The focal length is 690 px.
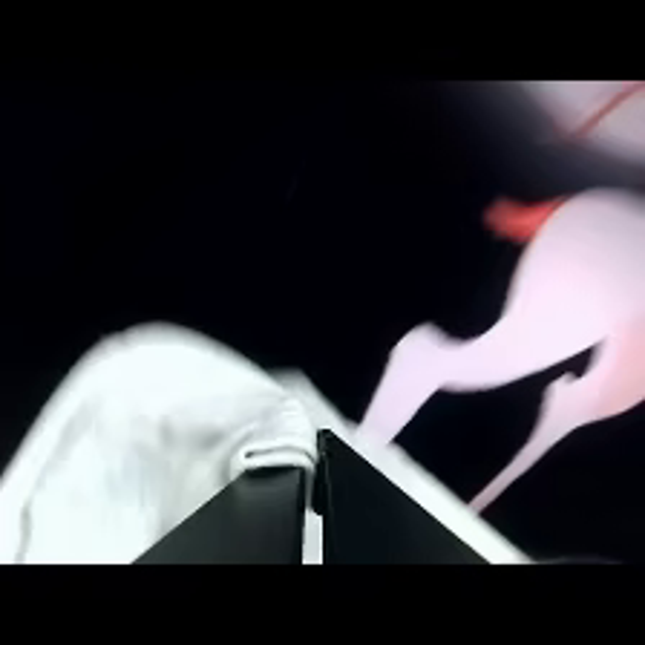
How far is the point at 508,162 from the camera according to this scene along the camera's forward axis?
0.424m

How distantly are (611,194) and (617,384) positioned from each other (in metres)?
0.123

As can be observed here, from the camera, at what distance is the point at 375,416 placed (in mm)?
371

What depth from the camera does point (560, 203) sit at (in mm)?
432

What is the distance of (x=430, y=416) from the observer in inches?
15.02

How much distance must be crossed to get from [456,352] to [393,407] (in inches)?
2.03

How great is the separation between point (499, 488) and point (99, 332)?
9.13 inches

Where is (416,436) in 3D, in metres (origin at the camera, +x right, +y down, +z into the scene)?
(0.062, 0.055, 0.377)

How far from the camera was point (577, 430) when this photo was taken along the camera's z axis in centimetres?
41.0

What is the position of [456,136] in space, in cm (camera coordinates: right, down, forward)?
(9.3, -11.9, 41.5)

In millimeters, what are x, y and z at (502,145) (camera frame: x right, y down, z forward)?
(123, -116, 425)

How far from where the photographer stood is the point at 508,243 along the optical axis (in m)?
0.415

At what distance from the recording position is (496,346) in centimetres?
40.2

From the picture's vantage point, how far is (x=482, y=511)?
38.1 cm

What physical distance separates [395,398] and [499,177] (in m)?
0.154

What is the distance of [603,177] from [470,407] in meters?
0.182

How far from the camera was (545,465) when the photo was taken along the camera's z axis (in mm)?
399

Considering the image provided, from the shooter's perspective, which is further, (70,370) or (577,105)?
(577,105)

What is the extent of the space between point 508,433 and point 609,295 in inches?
4.60
